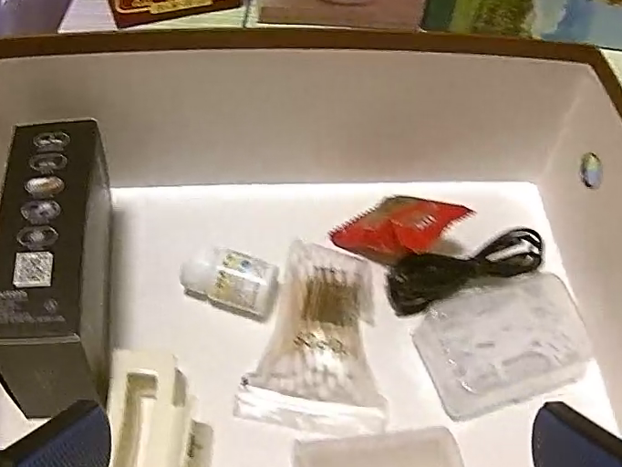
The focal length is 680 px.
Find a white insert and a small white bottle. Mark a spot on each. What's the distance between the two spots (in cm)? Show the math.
White insert: pixel (148, 448), depth ~ 28.2 cm
Small white bottle: pixel (224, 280), depth ~ 34.4 cm
Difference across the image ~ 7.6 cm
Depth difference = 34.4 - 28.2 = 6.2 cm
Straight-line distance = sqrt(difference across the image**2 + depth difference**2) = sqrt(7.6**2 + 6.2**2) = 9.8 cm
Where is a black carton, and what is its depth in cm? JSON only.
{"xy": [48, 257], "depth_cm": 27.2}
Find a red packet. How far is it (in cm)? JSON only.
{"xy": [399, 222], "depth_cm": 35.4}
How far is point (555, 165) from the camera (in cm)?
40.7
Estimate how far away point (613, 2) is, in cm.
51.7
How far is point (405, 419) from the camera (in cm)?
33.1
